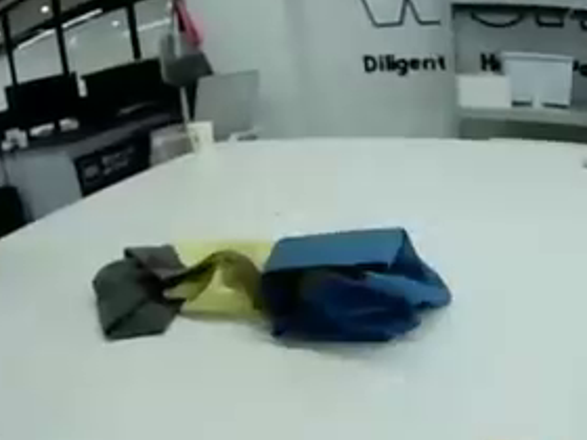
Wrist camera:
I'm wondering how far the spot at pixel x=78, y=250 is from the spot at pixel x=579, y=133. In meters, please. Format: JSON
Answer:
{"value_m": 2.604}
I'm wondering how far the spot at pixel x=390, y=149 is from the spot at pixel x=26, y=38. In meters, please. Format: JSON
Answer:
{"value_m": 4.985}
I'm wondering how far the spot at pixel x=256, y=17 is from the spot at pixel x=302, y=172. In meters, please. Format: JSON
Answer:
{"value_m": 2.056}
